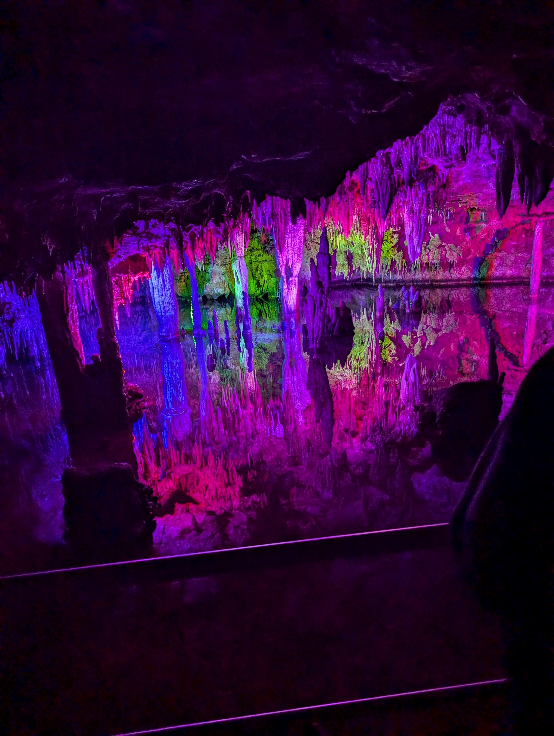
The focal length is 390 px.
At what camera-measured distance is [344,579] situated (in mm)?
1139

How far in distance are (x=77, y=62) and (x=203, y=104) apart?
0.42 m

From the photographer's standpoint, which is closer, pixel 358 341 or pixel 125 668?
pixel 125 668

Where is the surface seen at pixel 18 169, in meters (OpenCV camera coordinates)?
(-0.92, -0.70, 1.37)

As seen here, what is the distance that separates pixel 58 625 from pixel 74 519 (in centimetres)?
45

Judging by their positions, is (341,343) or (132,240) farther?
(341,343)

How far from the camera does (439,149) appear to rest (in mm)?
1876

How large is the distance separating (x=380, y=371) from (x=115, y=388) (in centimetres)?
209

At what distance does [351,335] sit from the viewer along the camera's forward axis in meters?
5.23

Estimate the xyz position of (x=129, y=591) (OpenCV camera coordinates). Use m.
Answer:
(-0.44, 0.67, 1.15)

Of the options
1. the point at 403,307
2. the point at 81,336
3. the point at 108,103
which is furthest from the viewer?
the point at 403,307

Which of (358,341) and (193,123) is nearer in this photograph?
(193,123)

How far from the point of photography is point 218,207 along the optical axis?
192 cm

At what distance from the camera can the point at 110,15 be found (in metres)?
1.26

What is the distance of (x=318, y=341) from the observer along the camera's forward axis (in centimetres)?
529

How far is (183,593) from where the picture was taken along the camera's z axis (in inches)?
44.7

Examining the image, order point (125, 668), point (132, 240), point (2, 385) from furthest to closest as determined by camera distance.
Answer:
point (2, 385) → point (132, 240) → point (125, 668)

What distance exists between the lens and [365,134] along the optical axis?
1.51m

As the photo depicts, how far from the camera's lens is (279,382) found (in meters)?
3.15

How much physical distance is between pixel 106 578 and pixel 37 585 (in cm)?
21

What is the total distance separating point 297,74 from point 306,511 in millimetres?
1570

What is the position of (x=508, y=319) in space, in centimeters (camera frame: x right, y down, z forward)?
(292, -62, 488)

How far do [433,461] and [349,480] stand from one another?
16.4 inches
